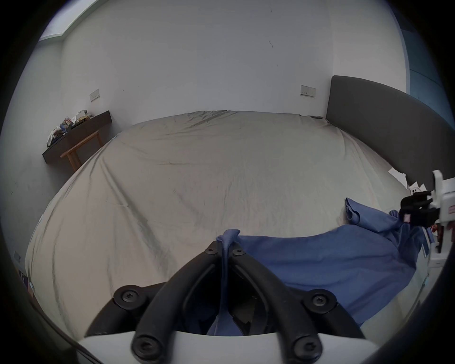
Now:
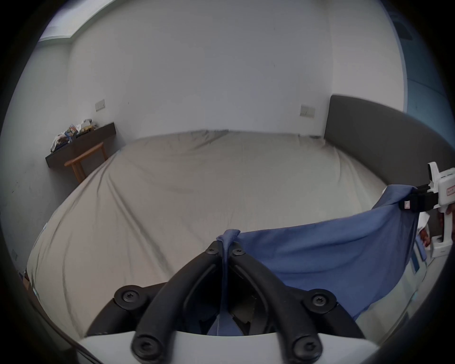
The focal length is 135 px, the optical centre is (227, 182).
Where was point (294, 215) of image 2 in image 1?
[300, 187]
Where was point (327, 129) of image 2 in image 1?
[329, 109]
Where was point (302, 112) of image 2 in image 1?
[303, 92]
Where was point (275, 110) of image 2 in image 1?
[275, 90]
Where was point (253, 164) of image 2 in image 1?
[253, 138]
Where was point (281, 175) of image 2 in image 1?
[283, 148]
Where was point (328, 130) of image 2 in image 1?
[330, 110]
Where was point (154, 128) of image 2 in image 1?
[150, 112]
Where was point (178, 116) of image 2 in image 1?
[174, 99]
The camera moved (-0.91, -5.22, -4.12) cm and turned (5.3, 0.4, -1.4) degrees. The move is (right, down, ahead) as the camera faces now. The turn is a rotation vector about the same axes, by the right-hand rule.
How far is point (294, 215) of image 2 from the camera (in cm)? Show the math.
Match in image 1: (300, 187)
Lens distortion: too large to triangulate
Estimated depth ≈ 36.8 cm
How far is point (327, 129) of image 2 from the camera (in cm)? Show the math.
Match in image 1: (329, 109)
Lens distortion: too large to triangulate
Estimated depth ≈ 107.7 cm
